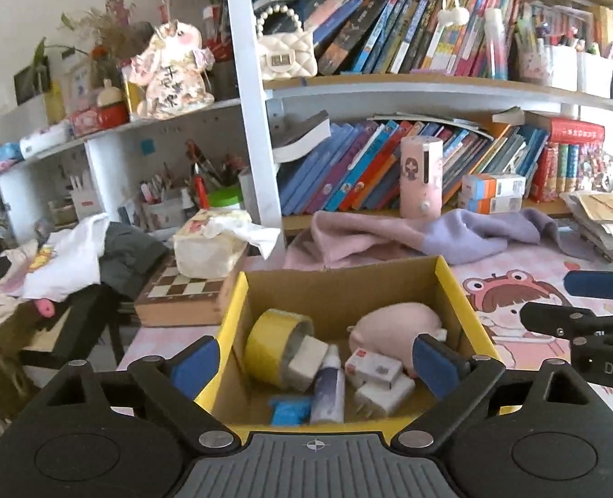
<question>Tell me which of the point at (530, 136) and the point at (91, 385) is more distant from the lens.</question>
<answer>point at (530, 136)</answer>
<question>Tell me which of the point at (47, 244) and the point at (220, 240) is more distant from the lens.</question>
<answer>point at (47, 244)</answer>
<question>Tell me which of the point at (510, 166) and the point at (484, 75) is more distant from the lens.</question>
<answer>point at (510, 166)</answer>
